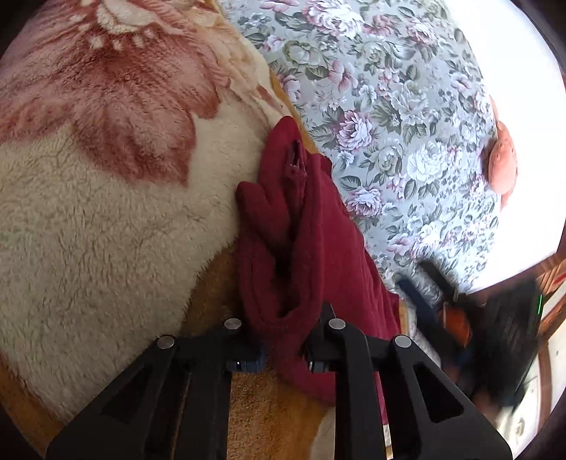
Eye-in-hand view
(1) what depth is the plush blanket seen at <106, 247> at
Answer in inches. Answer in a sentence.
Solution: The depth at the plush blanket seen at <106, 247> is 2.2 in.
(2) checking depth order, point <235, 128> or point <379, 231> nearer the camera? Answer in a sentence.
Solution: For point <235, 128> versus point <379, 231>, closer to the camera is point <235, 128>.
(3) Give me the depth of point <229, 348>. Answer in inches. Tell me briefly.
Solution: Point <229, 348> lies at roughly 2.7 in from the camera.
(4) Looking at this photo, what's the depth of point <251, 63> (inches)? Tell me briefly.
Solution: The image puts point <251, 63> at a depth of 9.4 in.
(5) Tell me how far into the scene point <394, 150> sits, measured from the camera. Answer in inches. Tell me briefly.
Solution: Point <394, 150> is at a depth of 15.3 in.
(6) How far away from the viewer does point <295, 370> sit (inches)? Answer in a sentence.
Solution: Relative to the camera, point <295, 370> sits at a depth of 4.2 in.
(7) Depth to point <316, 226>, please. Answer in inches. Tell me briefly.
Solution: The distance from the camera to point <316, 226> is 4.4 in.
